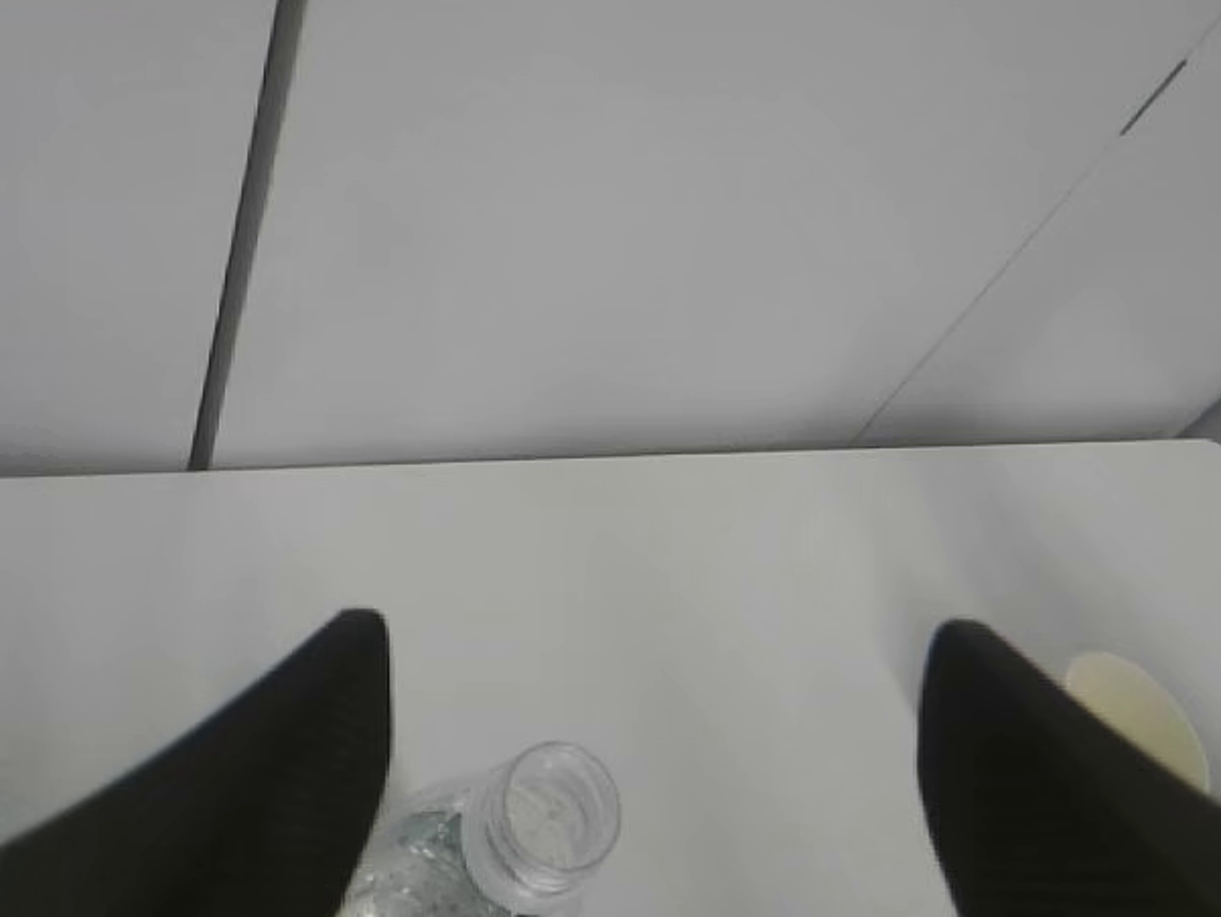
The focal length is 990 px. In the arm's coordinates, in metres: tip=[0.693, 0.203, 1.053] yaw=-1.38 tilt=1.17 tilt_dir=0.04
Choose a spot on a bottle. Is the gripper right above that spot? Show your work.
Bottle: pixel (508, 840)
Going straight down, the gripper lands: below the picture
Gap right in the picture ≈ 0.009 m
Gap up in the picture ≈ 0.021 m
Picture right, in the arm's axes = (cos(yaw), sin(yaw)) = (cos(-1.38), sin(-1.38)) = (0.190, -0.982)
Picture up, in the arm's axes = (-sin(yaw), cos(yaw)) = (0.982, 0.190)
Move = gap right × picture right + gap up × picture up = 0.009 × (0.190, -0.982) + 0.021 × (0.982, 0.190) = (0.022, -0.005) m
Target = tip + move = (0.693, 0.203) + (0.022, -0.005) = (0.715, 0.198) m
Length of the move = √(0.022² + (-0.005)²) = 0.023 m
Lined up (within 0.02 m)? 0.023 ≥ 0.02, so no
